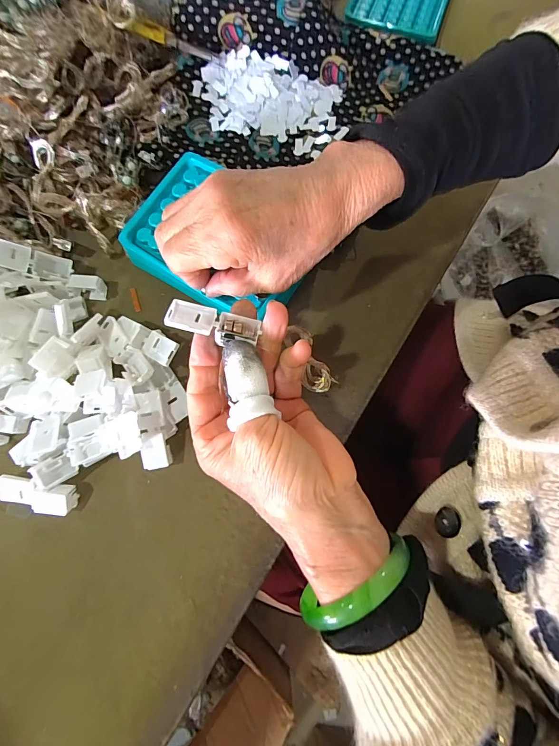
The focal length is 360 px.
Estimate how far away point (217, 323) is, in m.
0.211
